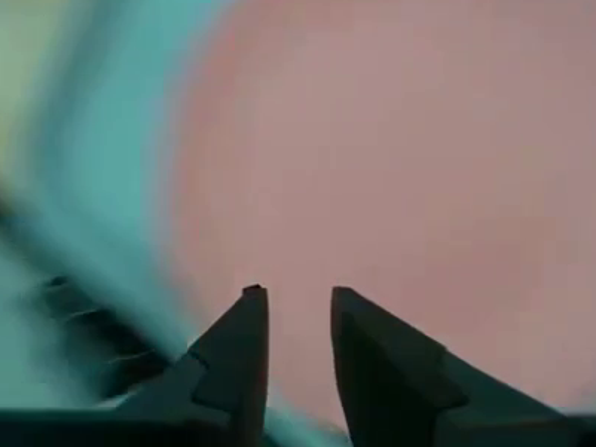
Operator: Give the 3D distance separating pixel (424, 366) and pixel (555, 134). Give it in mm. Return JSON.
Robot: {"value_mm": 170}
Operator: Camera-to-pixel (451, 276) range in mm? Return JSON.
Robot: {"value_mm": 220}
Operator: Give the depth of pixel (565, 299) relative to the camera. Give it in mm. Return JSON.
Robot: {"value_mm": 201}
